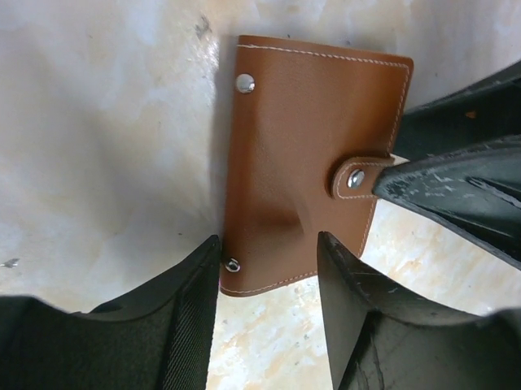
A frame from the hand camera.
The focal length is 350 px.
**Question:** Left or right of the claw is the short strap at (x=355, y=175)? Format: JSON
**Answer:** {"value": "right"}

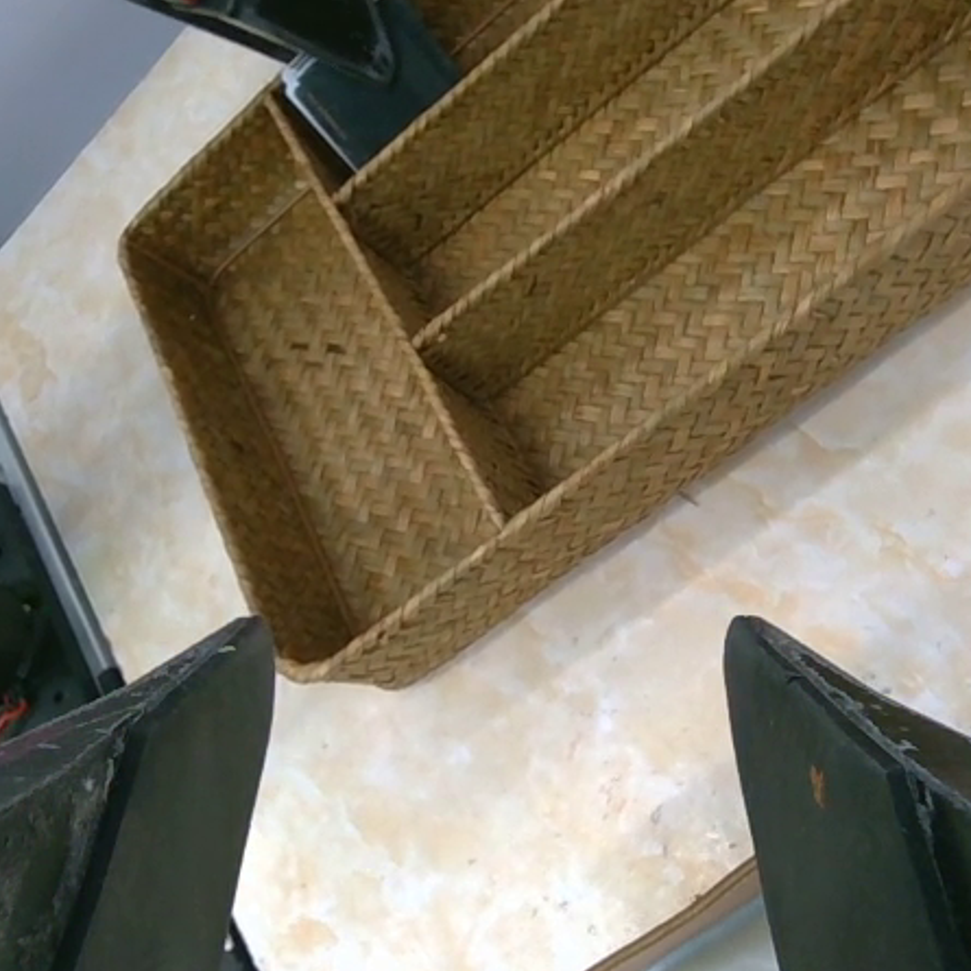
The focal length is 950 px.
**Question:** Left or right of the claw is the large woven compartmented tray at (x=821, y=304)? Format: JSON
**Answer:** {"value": "right"}

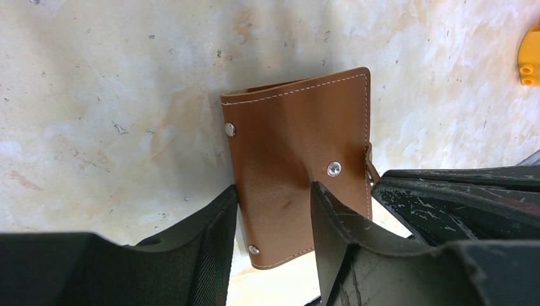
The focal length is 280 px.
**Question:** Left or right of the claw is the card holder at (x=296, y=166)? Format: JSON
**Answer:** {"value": "right"}

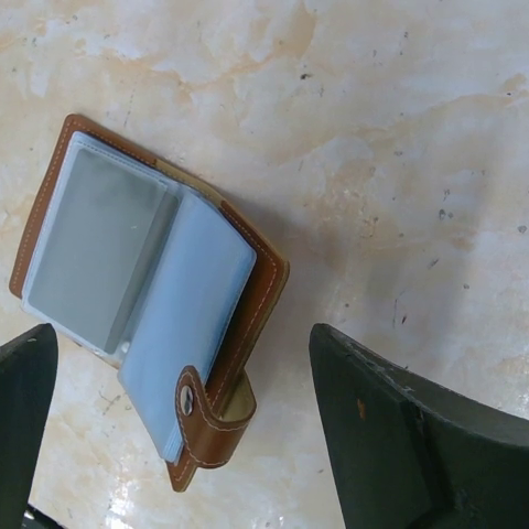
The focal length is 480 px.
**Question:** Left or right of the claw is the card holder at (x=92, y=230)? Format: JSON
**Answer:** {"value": "left"}

